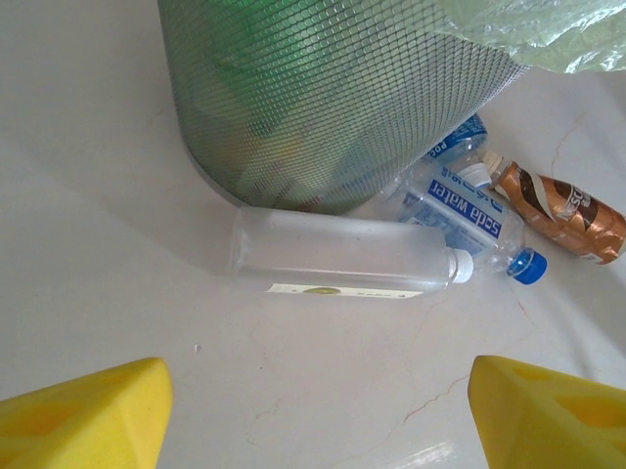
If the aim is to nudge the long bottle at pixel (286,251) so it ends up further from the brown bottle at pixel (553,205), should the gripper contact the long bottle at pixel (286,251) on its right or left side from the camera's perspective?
right
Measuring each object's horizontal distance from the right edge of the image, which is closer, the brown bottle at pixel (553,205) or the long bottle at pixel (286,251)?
the brown bottle
